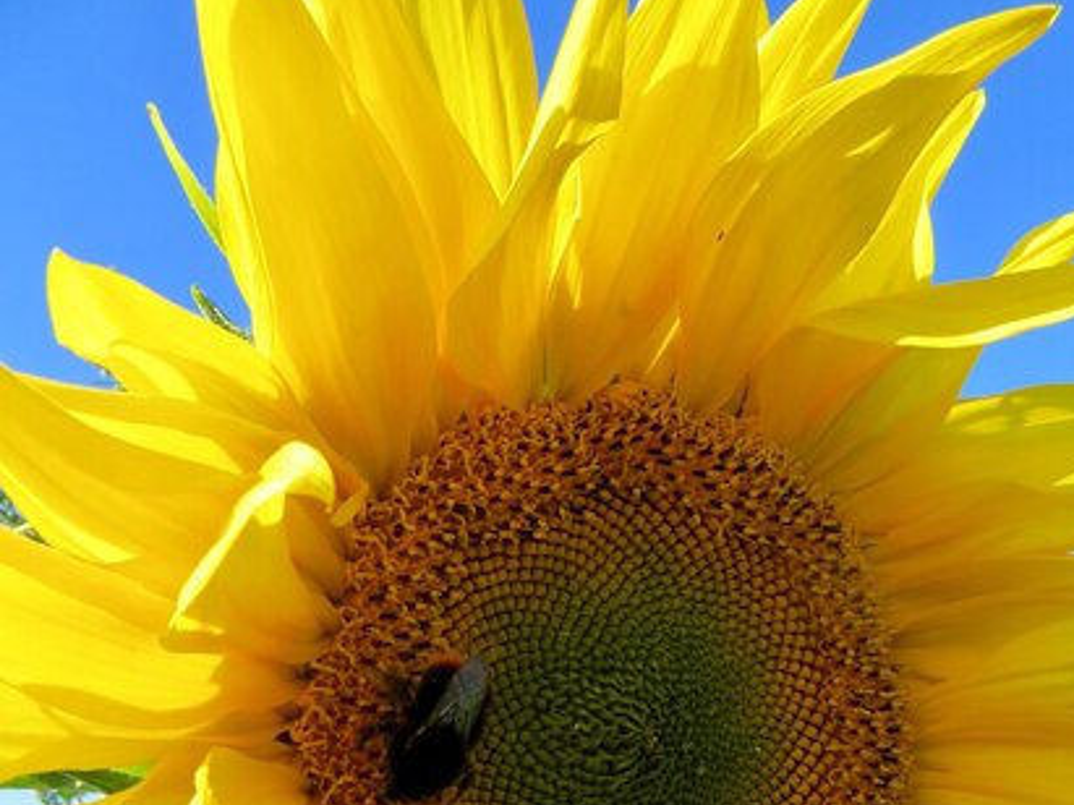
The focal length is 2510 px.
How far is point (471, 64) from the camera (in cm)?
32.9
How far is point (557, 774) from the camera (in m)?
0.37
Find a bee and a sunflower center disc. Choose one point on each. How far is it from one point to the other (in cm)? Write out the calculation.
Bee: pixel (437, 727), depth ~ 34.6 cm
Sunflower center disc: pixel (607, 727), depth ~ 36.9 cm
Offset in the image plane ~ 2.3 cm
Depth offset = 36.9 - 34.6 = 2.3 cm
Straight-line distance = sqrt(offset in the image plane**2 + depth offset**2) = sqrt(2.3**2 + 2.3**2) = 3.3 cm
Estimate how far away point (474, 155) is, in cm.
33.1
